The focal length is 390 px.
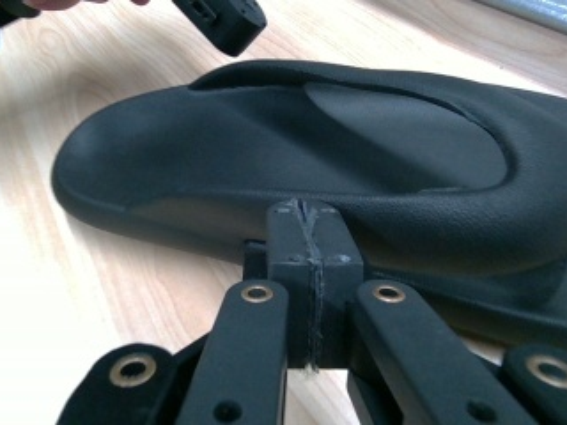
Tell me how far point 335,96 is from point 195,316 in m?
0.109

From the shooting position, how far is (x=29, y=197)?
0.722ft

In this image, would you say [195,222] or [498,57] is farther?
[498,57]

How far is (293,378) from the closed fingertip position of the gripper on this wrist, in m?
0.056

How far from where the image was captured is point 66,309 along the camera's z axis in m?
0.174

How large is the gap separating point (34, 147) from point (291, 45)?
0.182 meters

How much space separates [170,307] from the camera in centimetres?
16.6

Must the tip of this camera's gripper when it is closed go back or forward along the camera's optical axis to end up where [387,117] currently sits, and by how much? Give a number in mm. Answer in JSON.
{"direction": "forward", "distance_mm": 30}

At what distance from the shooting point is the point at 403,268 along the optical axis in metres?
0.099

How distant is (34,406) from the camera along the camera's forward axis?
0.498ft

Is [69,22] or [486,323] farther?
[69,22]

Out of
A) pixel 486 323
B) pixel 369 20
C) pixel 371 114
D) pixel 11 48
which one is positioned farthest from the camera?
pixel 11 48

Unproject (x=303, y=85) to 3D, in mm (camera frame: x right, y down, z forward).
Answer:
(9, -56, 170)

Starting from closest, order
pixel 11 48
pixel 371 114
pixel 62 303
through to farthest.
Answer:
pixel 371 114 → pixel 62 303 → pixel 11 48

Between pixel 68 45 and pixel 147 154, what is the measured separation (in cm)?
20.6

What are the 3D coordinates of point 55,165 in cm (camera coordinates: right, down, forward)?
(-11.7, -2.4, 19.3)

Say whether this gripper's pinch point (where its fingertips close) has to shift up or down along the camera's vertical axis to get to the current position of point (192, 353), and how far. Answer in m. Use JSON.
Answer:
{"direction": "down", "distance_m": 0.017}

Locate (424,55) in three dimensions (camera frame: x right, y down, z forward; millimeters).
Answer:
(81, -91, 225)

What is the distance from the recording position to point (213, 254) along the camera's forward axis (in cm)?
16.3

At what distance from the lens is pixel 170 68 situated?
267mm

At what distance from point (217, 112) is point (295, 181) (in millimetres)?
60

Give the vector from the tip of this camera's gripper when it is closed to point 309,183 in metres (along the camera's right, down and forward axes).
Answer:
(0.006, -0.018, 0.041)

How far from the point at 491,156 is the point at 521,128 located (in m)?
0.011

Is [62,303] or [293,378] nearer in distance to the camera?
[293,378]

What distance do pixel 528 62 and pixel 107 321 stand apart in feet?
0.812

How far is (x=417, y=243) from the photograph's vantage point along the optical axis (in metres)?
0.090

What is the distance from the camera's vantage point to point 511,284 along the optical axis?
0.120 meters
